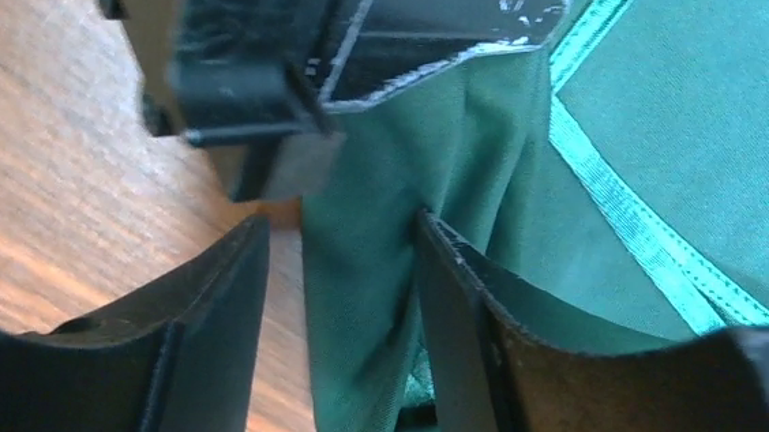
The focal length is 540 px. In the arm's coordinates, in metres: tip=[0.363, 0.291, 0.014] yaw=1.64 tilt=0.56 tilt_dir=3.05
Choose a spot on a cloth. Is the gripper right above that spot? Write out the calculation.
Cloth: at (670, 96)
Going straight down, the gripper lands at: (338, 224)
Gap right in the image ~ 0.092 m
Gap up in the image ~ 0.035 m
Image right, in the arm's axes = (cos(yaw), sin(yaw)) = (cos(1.64), sin(1.64)) = (-0.069, 0.998)
Image up, in the arm's axes = (-sin(yaw), cos(yaw)) = (-0.998, -0.069)
Move = gap right * image right + gap up * image up = 0.092 * (-0.069, 0.998) + 0.035 * (-0.998, -0.069) = (-0.041, 0.089) m
Target = tip + move = (0.363, 0.291) + (-0.041, 0.089) = (0.322, 0.380) m
Distance to move = sqrt((-0.041)**2 + 0.089**2) = 0.098 m
Lined up (within 0.02 m)? 0.098 >= 0.02, so no
